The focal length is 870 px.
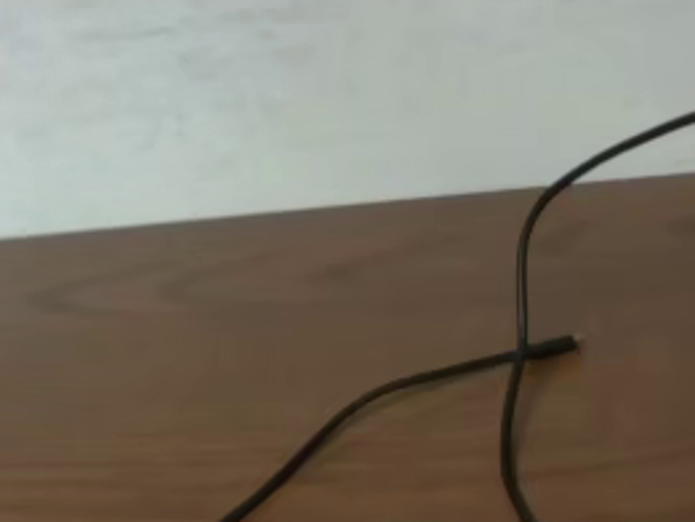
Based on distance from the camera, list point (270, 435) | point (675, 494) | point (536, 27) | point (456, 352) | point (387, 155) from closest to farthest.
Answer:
point (675, 494)
point (270, 435)
point (456, 352)
point (536, 27)
point (387, 155)

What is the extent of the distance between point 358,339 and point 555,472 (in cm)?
15.3

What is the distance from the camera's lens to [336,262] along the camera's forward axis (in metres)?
0.556

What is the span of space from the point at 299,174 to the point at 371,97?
7.8 centimetres

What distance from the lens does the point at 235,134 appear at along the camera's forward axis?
2.051 ft

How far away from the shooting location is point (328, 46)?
23.08 inches

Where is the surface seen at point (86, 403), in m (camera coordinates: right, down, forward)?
(-0.134, 0.075, 0.462)

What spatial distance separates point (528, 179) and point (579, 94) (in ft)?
0.224

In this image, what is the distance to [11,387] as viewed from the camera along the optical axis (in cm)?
49.1

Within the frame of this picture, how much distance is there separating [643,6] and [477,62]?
0.111m

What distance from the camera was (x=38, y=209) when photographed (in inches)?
26.71

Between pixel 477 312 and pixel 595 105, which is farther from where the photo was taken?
pixel 595 105

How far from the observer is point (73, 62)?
623mm

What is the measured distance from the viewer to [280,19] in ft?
1.920

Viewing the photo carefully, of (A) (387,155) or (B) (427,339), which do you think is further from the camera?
(A) (387,155)

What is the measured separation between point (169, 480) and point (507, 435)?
15.2cm

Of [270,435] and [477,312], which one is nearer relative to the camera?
[270,435]

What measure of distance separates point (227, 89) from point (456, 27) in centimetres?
16.2

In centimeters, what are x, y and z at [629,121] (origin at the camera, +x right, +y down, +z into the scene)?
(19.2, -9.5, 57.3)

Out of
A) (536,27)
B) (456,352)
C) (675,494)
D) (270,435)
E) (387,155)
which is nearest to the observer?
(675,494)

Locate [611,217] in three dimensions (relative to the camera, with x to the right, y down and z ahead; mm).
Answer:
(170, -28, 542)

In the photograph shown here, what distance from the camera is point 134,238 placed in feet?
2.136

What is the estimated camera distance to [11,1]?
61.2 cm
